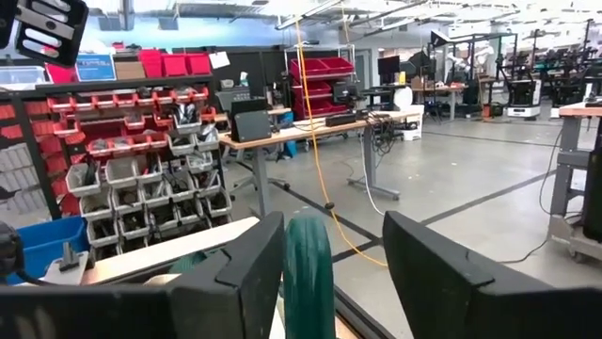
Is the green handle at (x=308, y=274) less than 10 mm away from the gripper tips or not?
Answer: no
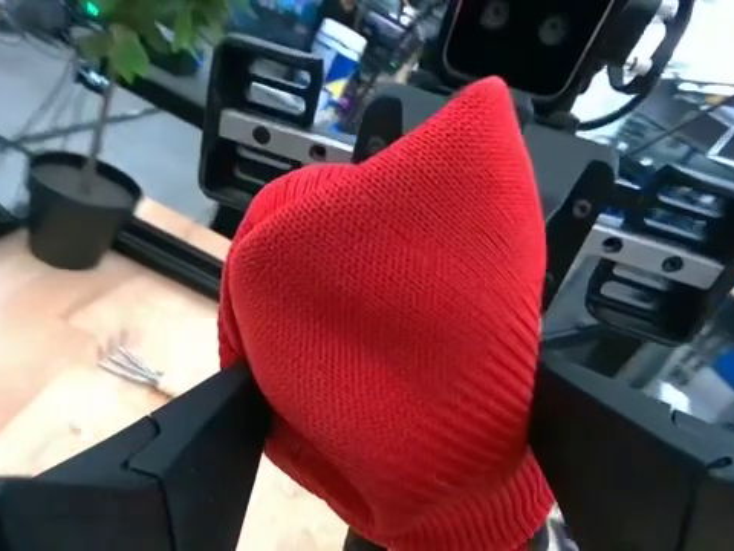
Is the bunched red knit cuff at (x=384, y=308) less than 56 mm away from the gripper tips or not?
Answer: yes
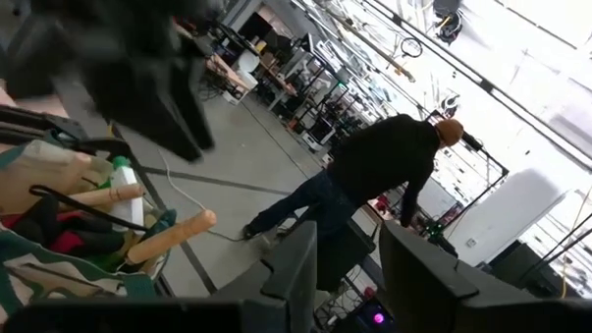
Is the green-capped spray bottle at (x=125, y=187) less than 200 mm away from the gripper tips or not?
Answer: no
